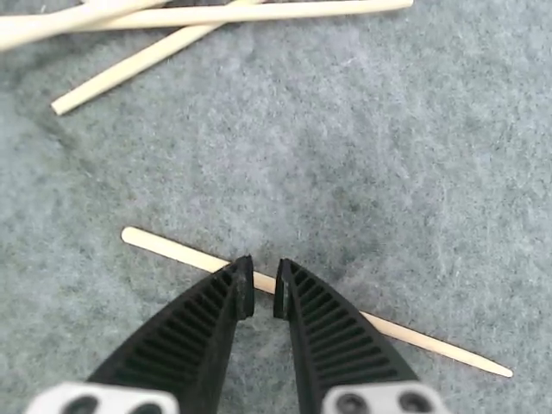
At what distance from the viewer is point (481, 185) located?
0.665ft

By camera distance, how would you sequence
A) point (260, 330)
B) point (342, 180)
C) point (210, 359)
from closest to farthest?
1. point (210, 359)
2. point (260, 330)
3. point (342, 180)

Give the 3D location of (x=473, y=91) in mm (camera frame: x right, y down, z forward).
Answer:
(101, -62, 209)

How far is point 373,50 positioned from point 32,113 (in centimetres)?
14.6

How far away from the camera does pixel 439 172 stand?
19.3 cm

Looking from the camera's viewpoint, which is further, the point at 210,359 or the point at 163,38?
the point at 163,38

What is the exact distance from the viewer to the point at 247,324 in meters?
0.147

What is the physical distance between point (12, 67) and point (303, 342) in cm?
12.9

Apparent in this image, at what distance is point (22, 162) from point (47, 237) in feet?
0.085

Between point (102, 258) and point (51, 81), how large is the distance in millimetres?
63

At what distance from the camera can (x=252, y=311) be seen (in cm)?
12.7

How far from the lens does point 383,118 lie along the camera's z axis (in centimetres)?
18.5

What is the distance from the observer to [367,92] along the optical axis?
18.3 centimetres

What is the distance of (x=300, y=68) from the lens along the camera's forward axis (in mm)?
171

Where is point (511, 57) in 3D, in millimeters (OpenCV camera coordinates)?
(131, -87, 225)

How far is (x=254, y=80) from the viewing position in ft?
0.533

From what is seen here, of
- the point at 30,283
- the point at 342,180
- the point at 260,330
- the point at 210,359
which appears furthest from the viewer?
the point at 342,180

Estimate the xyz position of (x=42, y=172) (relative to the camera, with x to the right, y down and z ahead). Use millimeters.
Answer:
(-80, -12, 129)

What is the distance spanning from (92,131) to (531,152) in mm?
224

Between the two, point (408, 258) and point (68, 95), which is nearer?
point (68, 95)

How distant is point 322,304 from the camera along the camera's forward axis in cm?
11.0

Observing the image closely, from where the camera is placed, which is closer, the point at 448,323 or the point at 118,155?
the point at 118,155

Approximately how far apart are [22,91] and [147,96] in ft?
0.129
